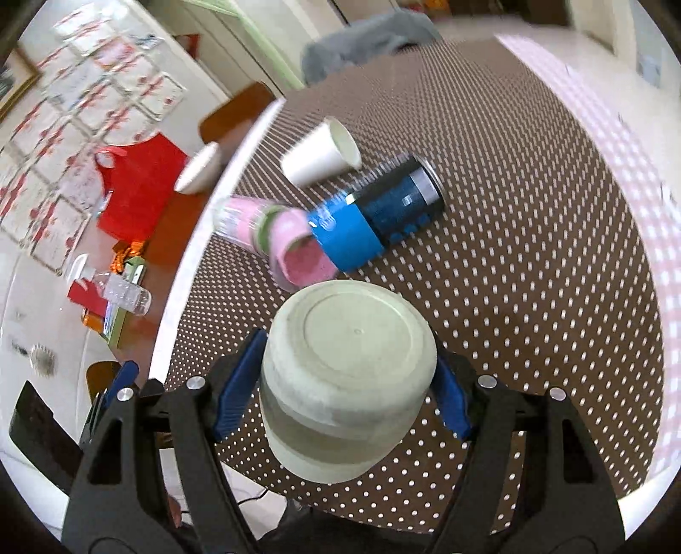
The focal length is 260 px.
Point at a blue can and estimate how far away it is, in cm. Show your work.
Location: (400, 197)
Edges: (322, 247), (435, 174)
Size in the image = √((435 − 322)² + (247 − 174)²) = 135 px
True size ≈ 10.7 cm
Depth = focal length × true size / size in the image = 260 × 10.7 / 135 = 20.6 cm
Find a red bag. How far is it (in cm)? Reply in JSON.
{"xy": [140, 174], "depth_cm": 67.9}
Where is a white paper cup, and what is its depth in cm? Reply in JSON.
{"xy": [327, 152], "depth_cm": 28.5}
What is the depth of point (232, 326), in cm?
29.8
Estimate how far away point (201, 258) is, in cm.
41.4
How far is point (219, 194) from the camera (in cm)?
51.2
